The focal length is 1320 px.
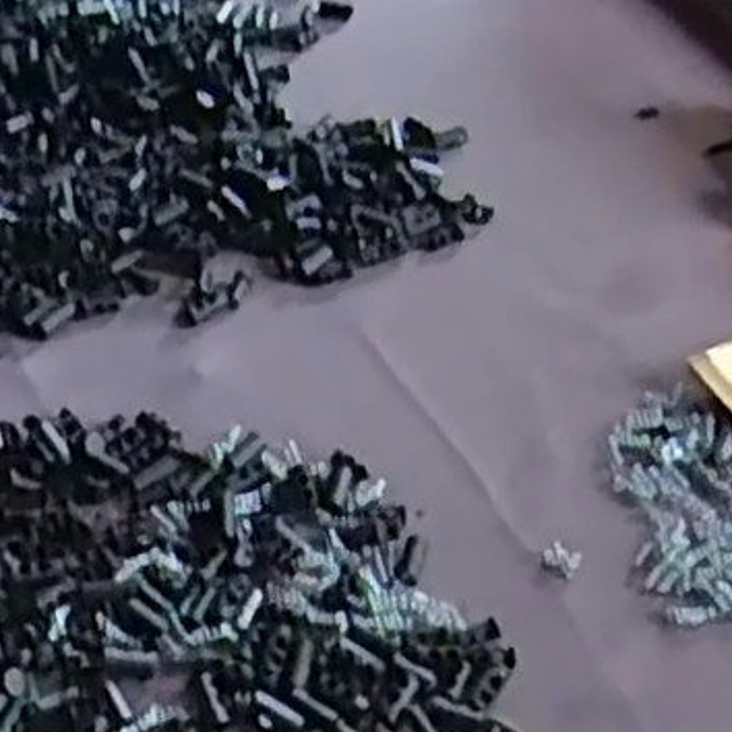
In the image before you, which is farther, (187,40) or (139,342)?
(187,40)

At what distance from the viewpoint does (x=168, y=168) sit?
61.3 centimetres

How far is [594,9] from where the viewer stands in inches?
29.12

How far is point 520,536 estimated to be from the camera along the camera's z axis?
481mm

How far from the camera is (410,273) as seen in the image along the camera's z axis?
1.903 ft

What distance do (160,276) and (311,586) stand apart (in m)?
0.18

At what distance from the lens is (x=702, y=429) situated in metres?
0.51

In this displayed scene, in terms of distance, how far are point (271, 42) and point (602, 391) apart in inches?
11.21

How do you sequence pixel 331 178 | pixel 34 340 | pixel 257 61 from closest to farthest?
pixel 34 340 < pixel 331 178 < pixel 257 61

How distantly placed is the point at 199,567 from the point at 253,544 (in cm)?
2.1

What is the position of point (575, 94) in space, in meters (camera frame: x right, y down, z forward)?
(0.110, -0.142, 0.690)

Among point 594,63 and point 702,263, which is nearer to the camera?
point 702,263

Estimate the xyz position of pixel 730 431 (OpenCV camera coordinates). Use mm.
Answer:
(142, 25, 508)

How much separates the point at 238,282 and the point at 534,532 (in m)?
0.18

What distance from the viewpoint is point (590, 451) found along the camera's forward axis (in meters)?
0.51

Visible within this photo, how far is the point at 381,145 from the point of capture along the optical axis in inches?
24.89

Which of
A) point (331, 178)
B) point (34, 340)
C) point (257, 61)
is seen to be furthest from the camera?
point (257, 61)

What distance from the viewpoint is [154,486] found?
1.606ft

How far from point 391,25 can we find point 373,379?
0.27 meters

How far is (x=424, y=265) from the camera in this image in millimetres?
583

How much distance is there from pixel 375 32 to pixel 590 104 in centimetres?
12.4

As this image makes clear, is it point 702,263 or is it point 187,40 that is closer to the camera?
point 702,263

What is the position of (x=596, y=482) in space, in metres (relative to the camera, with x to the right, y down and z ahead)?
(0.088, 0.045, 0.499)
